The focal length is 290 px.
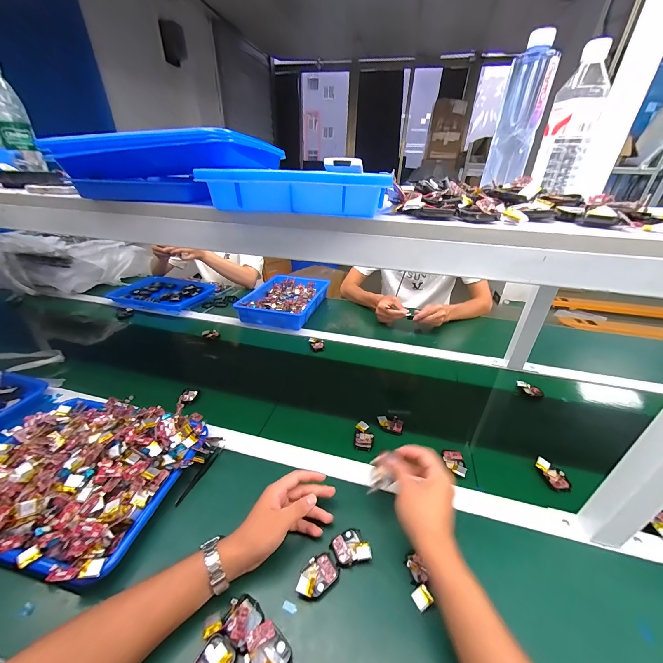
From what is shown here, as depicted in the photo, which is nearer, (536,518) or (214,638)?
(214,638)

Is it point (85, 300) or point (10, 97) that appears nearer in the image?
point (10, 97)

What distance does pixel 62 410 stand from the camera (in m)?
0.551

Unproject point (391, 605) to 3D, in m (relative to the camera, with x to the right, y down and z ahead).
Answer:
(0.072, 0.333, 0.347)

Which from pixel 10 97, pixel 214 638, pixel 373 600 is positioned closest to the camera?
pixel 214 638

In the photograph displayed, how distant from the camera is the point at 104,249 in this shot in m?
1.116

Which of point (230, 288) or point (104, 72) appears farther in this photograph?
point (104, 72)

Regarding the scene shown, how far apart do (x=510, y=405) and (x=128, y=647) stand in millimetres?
857

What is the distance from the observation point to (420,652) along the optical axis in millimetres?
311

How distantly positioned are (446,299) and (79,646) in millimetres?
1255

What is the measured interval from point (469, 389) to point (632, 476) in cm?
90.7

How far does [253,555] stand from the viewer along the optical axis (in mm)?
349

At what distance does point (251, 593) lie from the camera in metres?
0.356

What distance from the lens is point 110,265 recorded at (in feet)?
3.824

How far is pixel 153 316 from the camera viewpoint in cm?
102.6

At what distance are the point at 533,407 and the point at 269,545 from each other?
689 mm

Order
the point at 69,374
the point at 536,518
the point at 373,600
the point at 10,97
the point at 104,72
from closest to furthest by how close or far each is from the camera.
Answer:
the point at 373,600
the point at 536,518
the point at 10,97
the point at 69,374
the point at 104,72

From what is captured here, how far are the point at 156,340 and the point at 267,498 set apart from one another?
977mm

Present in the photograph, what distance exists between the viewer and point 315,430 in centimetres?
65.2

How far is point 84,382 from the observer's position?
32.26 inches

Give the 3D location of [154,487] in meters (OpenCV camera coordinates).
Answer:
(-0.265, 0.233, 0.427)

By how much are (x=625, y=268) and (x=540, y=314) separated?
1.490 feet

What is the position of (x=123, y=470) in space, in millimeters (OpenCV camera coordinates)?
(-305, 203, 419)
